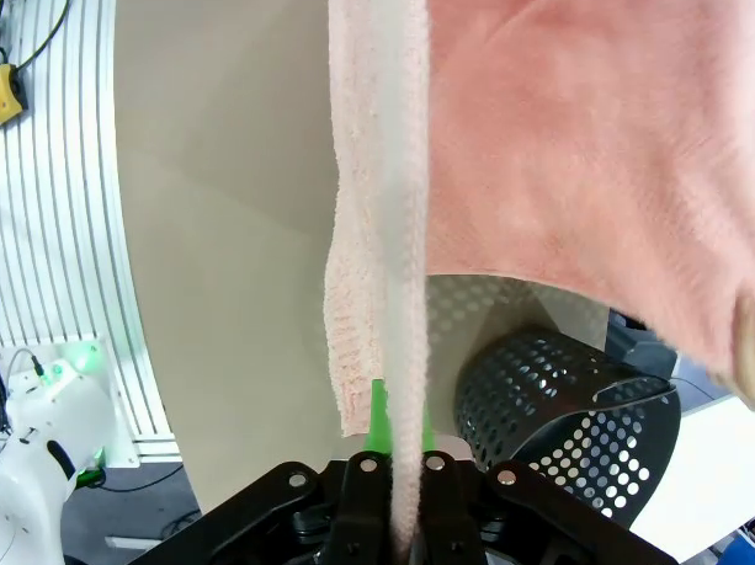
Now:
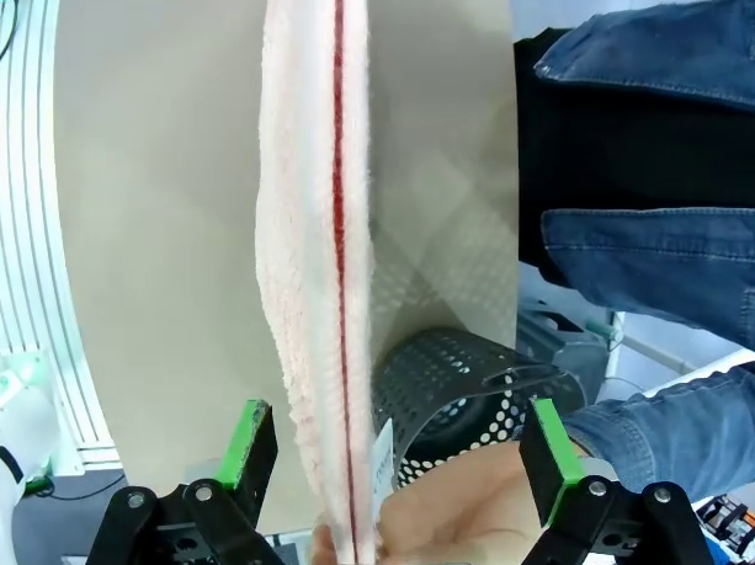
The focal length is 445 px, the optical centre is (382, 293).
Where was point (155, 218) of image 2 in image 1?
[230, 202]
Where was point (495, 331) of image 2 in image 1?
[587, 333]
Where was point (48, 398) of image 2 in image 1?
[104, 388]
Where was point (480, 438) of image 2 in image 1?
[564, 446]
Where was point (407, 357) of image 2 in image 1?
[500, 361]
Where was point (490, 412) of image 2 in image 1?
[576, 419]
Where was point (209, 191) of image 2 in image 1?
[291, 174]
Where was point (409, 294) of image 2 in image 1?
[502, 292]
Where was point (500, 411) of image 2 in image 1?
[586, 418]
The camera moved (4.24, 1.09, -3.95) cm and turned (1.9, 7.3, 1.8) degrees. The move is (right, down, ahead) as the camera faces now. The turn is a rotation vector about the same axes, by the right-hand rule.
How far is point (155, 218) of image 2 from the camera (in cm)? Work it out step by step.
Same point in image 1: (230, 202)
Lens distortion: too large to triangulate
Depth by eye ≈ 46.0 cm
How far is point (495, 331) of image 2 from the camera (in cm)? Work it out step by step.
Same point in image 1: (587, 333)
Lens distortion: too large to triangulate
Depth by eye ≈ 63.1 cm
